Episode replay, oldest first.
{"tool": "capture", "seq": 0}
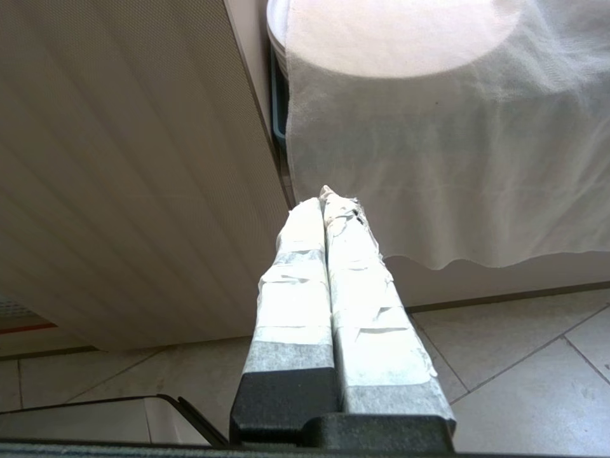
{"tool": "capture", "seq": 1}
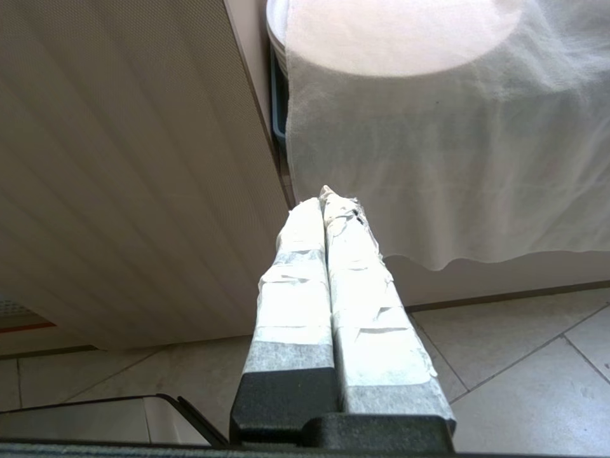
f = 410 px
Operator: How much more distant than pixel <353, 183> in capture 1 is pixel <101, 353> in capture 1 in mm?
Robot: 367
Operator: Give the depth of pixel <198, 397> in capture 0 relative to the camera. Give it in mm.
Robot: 701
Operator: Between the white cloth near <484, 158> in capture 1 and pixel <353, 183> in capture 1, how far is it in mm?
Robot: 125
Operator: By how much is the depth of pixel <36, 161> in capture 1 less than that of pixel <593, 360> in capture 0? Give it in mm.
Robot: 309
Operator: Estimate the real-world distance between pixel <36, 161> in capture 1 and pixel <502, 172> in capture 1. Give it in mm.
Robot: 425
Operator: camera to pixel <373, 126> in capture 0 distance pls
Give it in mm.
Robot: 360
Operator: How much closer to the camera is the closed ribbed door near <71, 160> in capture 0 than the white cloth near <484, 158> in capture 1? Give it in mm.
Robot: 56
